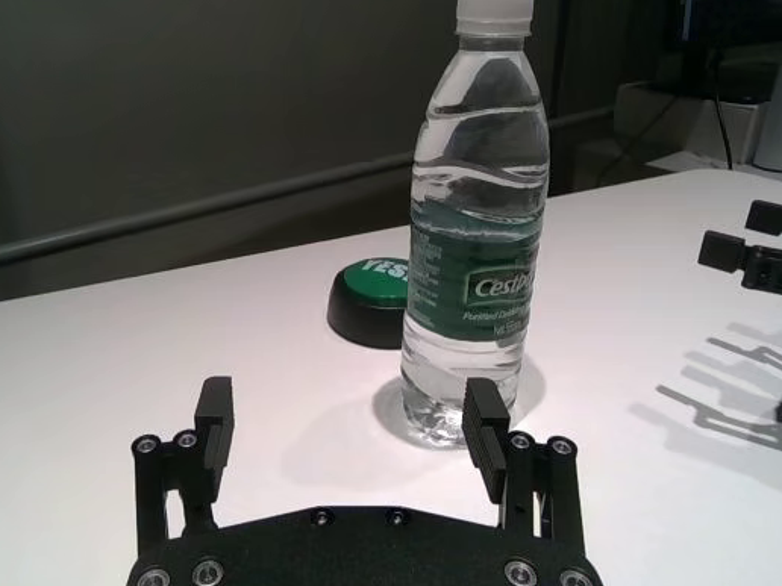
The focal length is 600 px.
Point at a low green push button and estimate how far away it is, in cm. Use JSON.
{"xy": [369, 296], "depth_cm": 40.9}
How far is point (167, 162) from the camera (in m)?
0.972
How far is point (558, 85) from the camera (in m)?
1.323
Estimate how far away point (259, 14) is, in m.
0.962
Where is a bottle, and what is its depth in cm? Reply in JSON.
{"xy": [479, 185], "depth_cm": 27.5}
